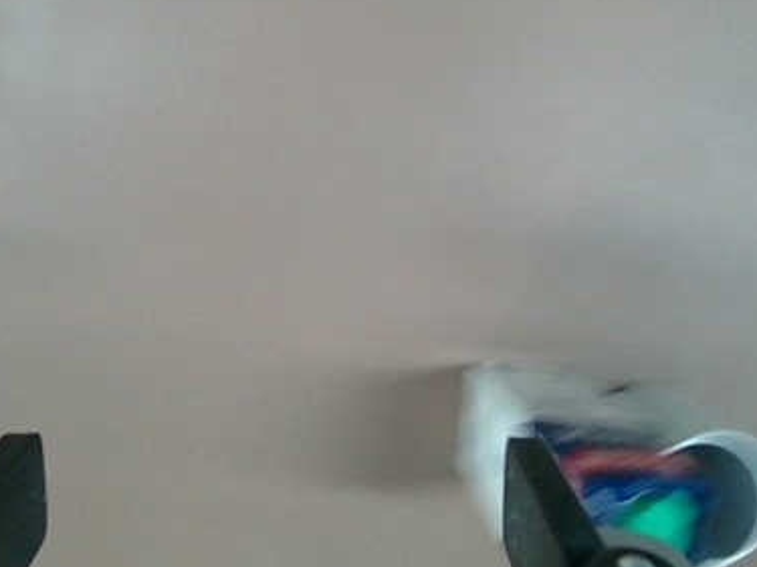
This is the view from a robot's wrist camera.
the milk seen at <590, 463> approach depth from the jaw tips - 0.268 m
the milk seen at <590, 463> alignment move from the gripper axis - Right 0.161 m; down 0.118 m
